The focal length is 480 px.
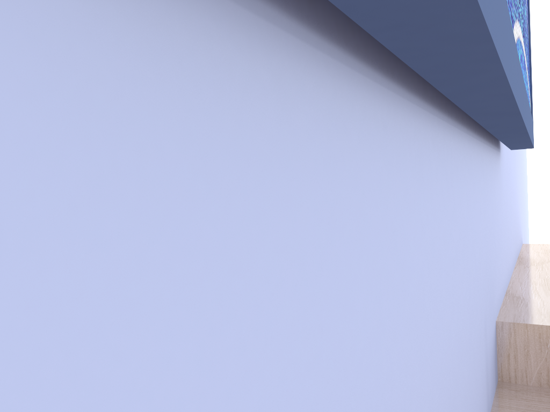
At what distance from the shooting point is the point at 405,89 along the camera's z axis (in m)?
0.37

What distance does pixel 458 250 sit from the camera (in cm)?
58

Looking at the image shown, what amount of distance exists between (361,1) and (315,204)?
9cm

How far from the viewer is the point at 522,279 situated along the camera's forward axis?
1335 mm

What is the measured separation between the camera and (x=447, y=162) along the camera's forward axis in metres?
0.53

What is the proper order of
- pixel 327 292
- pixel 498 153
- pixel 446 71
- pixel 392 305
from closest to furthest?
pixel 327 292
pixel 446 71
pixel 392 305
pixel 498 153

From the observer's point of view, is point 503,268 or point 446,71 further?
point 503,268

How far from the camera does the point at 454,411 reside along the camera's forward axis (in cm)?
52

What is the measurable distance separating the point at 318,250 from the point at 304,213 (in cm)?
2

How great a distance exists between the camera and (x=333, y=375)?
0.23 meters

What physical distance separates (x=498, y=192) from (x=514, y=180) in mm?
670

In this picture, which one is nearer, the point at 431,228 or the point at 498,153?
the point at 431,228

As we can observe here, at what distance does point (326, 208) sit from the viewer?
0.77 feet

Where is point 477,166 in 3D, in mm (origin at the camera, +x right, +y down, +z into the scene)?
(324, -64, 761)

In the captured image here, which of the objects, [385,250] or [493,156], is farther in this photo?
[493,156]

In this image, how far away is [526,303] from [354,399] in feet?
3.20

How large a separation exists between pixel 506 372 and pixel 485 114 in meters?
0.65

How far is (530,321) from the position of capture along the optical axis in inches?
37.1

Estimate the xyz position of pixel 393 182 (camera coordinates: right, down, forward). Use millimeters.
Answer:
(84, -17, 338)

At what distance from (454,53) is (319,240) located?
14 cm

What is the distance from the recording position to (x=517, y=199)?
5.87ft

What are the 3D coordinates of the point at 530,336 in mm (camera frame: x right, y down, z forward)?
(496, 254, 925)

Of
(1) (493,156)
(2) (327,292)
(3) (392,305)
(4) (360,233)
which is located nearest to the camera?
(2) (327,292)
